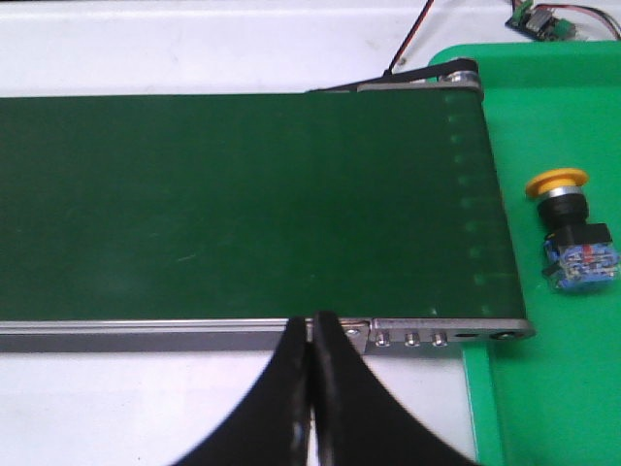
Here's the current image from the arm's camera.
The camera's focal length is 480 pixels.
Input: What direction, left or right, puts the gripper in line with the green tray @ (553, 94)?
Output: The green tray @ (553, 94) is positioned to the gripper's right.
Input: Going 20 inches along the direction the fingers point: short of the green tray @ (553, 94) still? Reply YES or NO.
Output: NO
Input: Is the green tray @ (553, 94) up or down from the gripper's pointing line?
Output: For pointing at the green tray @ (553, 94), the required vertical shift in gripper coordinates is up.
